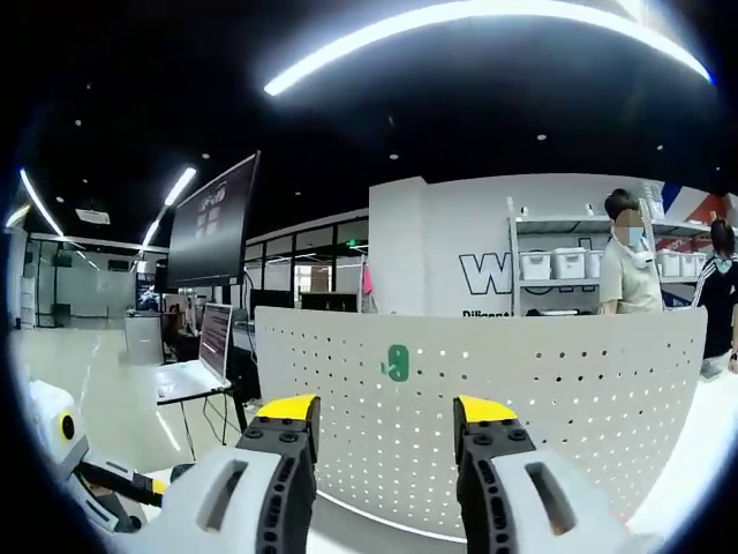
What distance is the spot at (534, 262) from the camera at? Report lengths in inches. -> Approximately 69.8 inches.
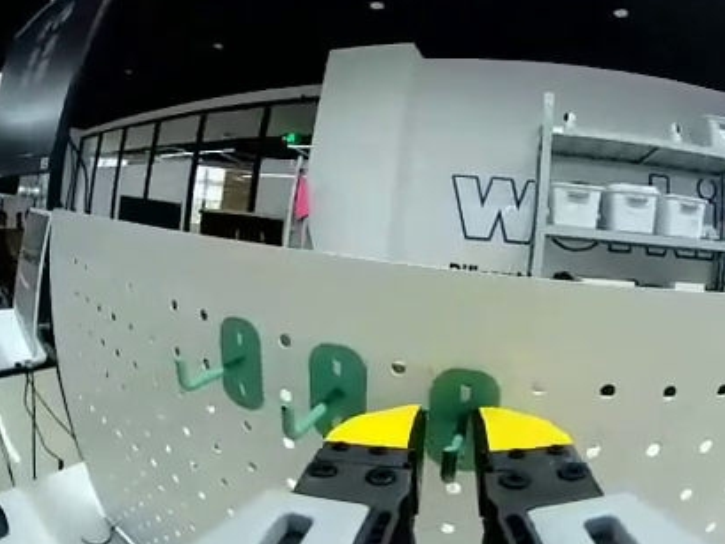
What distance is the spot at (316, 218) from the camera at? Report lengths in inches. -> Approximately 109.0 inches.
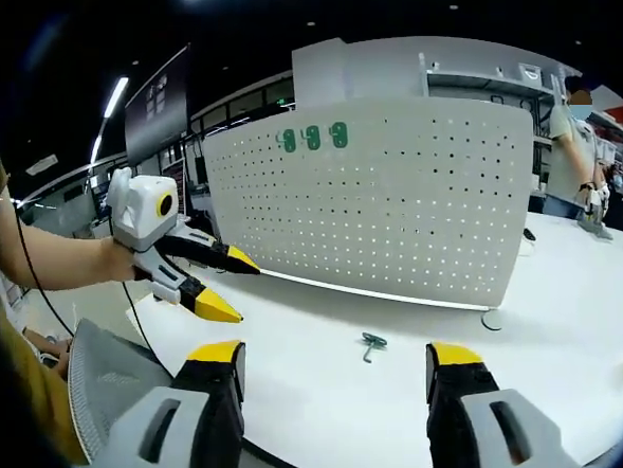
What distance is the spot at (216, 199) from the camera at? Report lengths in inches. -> Approximately 22.6 inches.
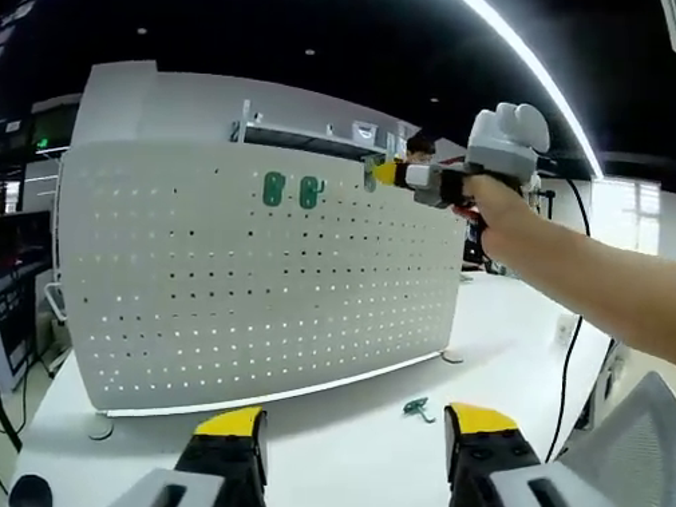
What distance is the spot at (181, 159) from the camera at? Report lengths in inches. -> Approximately 11.5 inches.
